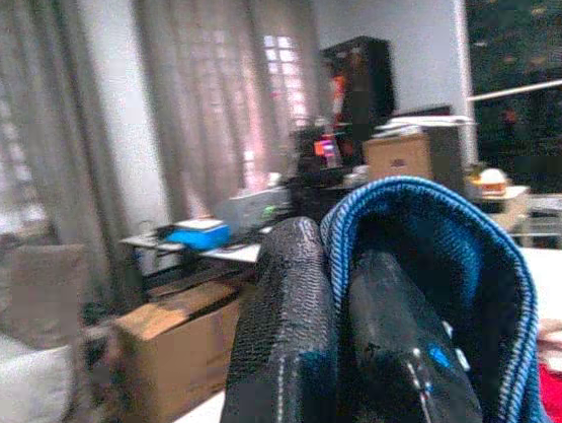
the spot at pixel <10, 407>-the spot at pixel <464, 334> closer to camera: The spot at pixel <464, 334>.
the waistband near <439, 236>–the spot at pixel <379, 203> distance: 1.4 cm.
measured depth of the waistband near <439, 236>: 8.6 cm.
estimated depth of the spot at pixel <261, 326>: 6.4 cm.
the spot at pixel <379, 203> range from camera: 8.7 cm.
3D dist the spot at pixel <261, 326> to the spot at pixel <10, 407>: 113.9 cm.
real distance the spot at pixel <464, 334> to the spot at pixel <509, 374>: 1.4 cm.
